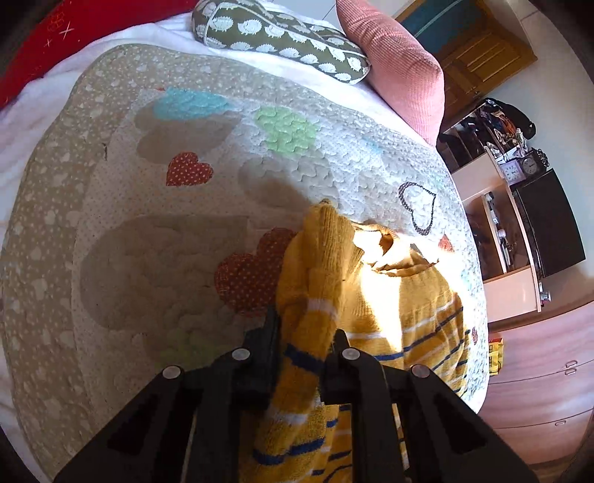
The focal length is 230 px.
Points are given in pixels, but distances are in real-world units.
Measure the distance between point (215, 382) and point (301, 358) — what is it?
34 millimetres

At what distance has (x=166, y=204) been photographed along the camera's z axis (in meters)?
0.169

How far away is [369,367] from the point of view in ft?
0.235

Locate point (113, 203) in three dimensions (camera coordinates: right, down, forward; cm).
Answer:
(-15.2, -3.9, 14.3)

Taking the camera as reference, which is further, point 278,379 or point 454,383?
point 454,383

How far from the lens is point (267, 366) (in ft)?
0.250

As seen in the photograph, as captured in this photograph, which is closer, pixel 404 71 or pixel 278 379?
pixel 278 379

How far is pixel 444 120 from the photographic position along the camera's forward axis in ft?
5.803

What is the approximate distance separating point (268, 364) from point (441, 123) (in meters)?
2.736

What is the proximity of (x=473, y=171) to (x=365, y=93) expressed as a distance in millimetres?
1412

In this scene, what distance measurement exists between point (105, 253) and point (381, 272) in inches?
10.35

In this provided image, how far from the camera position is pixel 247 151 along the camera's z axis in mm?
229

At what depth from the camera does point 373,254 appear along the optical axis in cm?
25.4

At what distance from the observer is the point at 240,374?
72 millimetres

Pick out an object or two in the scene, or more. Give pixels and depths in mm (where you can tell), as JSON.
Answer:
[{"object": "red cloth", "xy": [33, 48]}, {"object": "small yellow knitted sweater", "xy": [405, 297], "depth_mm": 230}, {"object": "pink pillow", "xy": [401, 63]}, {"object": "quilted bedspread", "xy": [149, 242], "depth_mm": 153}, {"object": "olive hedgehog-print cushion", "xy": [278, 37]}, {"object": "dark screen", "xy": [550, 230]}]

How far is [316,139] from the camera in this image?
0.288 m

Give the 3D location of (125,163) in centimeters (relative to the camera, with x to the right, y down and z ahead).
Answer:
(-15.6, -8.0, 15.5)

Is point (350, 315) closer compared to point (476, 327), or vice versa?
point (350, 315)
